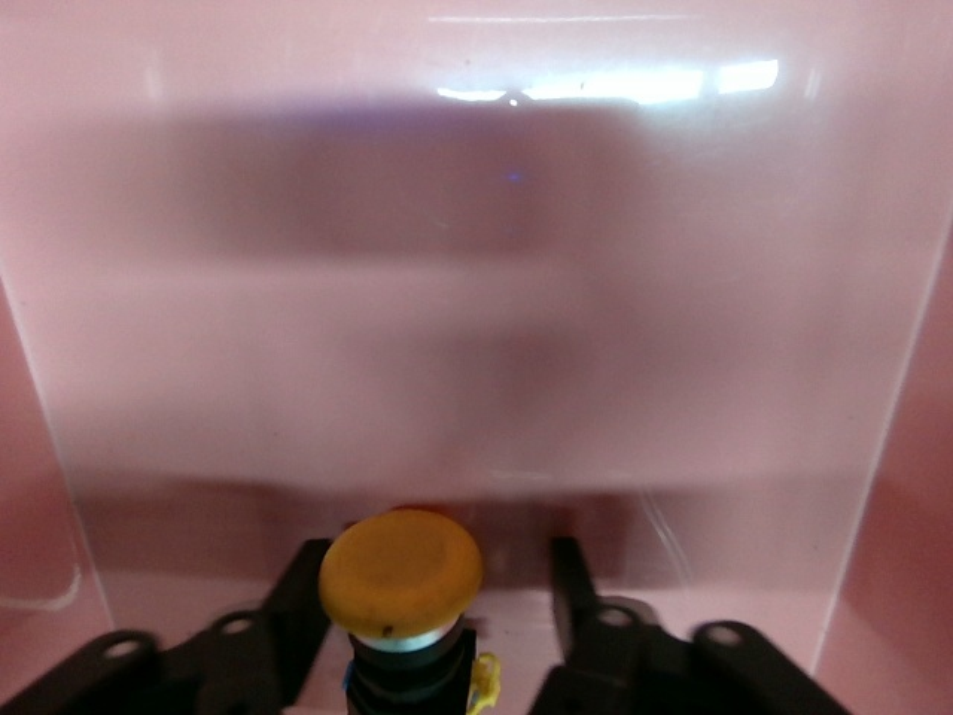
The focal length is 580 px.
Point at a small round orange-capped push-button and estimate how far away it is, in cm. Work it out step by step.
Pixel: (402, 574)
Edge pixels: (320, 574), (481, 574)
Span in the image = 481 - 320 = 161 px
Actual span: about 3.9 cm
Distance = focal length * actual span / span in the image = 580 * 3.9 / 161 = 14.0 cm
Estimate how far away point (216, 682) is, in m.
0.093
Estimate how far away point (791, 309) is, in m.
0.131
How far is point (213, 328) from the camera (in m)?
0.144
